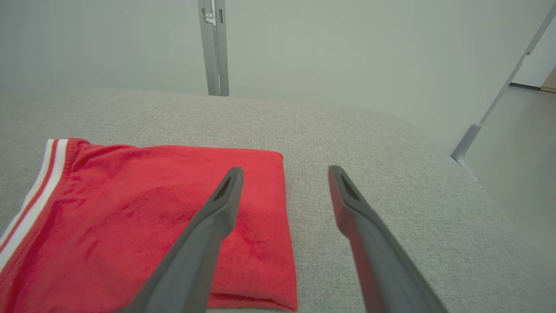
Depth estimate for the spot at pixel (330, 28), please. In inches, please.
23.7 inches.
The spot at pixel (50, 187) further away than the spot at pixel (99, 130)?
No.
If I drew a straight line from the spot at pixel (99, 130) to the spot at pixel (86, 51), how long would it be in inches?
21.9 inches.
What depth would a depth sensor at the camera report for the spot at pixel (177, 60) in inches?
26.3 inches.
